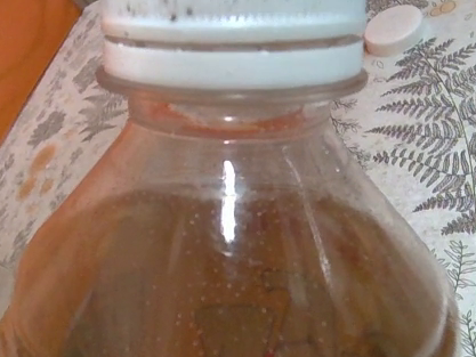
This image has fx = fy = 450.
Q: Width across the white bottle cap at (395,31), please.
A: Best guess: 3.8 cm.
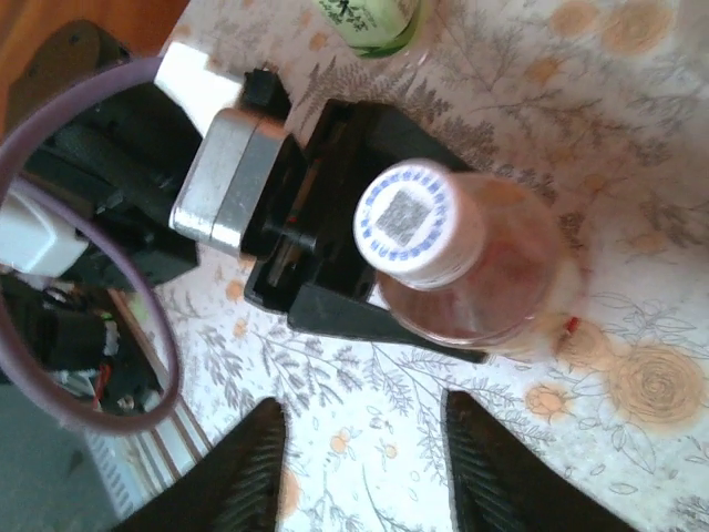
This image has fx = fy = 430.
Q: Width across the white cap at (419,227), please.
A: Best guess: 3.4 cm.
